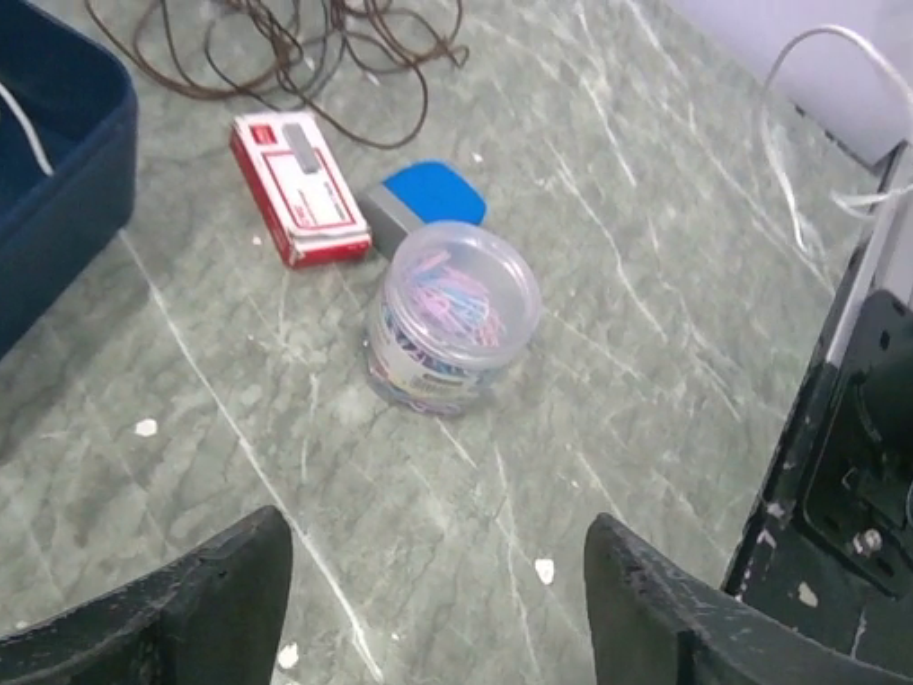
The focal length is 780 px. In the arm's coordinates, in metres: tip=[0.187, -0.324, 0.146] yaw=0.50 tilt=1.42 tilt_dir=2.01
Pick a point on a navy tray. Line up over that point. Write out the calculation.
Navy tray: at (17, 223)
Where the gripper would land: (298, 676)
Gap right in the picture: about -0.109 m
Gap up in the picture: about 0.109 m
Picture right, in the arm's axes = (cos(yaw), sin(yaw)) = (cos(0.50), sin(0.50)) = (0.878, 0.479)
Picture up, in the arm's axes = (-sin(yaw), cos(yaw)) = (-0.479, 0.878)
Move = gap right * picture right + gap up * picture up = -0.109 * (0.878, 0.479) + 0.109 * (-0.479, 0.878) = (-0.148, 0.043) m
Goal = tip + move = (0.187, -0.324) + (-0.148, 0.043) = (0.039, -0.281) m
Length of the move = sqrt((-0.148)^2 + 0.043^2) = 0.154 m
Already lined up (within 0.02 m)? 0.154 >= 0.02, so no
